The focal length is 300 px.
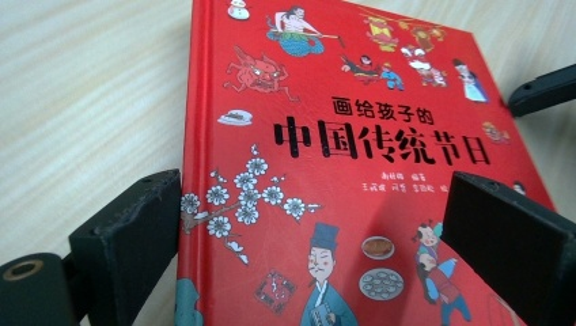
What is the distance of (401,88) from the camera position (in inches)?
5.66

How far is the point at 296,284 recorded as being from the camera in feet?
0.275

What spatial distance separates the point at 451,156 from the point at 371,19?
9.1 centimetres

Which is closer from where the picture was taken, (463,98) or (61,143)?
(61,143)

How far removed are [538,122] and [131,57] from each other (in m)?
0.228

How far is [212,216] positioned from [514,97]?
0.178 meters

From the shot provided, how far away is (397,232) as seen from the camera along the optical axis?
9.9cm

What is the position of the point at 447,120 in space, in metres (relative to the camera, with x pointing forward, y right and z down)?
(0.142, 0.077, -0.021)

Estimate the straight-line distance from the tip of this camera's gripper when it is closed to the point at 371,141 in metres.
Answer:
0.028

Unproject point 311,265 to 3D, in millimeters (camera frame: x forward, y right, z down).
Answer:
(87, 7, 30)

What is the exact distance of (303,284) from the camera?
0.276 feet

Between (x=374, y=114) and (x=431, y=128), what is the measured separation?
3.0 centimetres

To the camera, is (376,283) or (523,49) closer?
(376,283)

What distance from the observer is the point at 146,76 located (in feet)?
0.451

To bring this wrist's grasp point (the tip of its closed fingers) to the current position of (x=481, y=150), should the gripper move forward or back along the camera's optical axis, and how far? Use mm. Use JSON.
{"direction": "forward", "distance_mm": 24}

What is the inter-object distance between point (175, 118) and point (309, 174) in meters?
0.070

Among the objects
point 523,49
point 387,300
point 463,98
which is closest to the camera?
point 387,300

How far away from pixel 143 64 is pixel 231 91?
2.50 inches

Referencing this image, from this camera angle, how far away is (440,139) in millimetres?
132

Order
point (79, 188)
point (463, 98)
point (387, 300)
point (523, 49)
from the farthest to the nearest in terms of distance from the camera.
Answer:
point (523, 49)
point (463, 98)
point (79, 188)
point (387, 300)

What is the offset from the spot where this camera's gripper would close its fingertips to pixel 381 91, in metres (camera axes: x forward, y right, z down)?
(0.024, 0.034, -0.041)

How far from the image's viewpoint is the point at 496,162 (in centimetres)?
13.6

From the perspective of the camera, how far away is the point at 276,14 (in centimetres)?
14.3

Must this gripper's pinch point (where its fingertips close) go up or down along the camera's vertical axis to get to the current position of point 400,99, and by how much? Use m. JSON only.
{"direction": "up", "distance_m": 0.037}

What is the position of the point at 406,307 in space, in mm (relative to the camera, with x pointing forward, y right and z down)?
(89, 36, 44)

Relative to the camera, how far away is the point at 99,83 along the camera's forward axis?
132 mm

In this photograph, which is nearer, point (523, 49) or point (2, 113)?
point (2, 113)
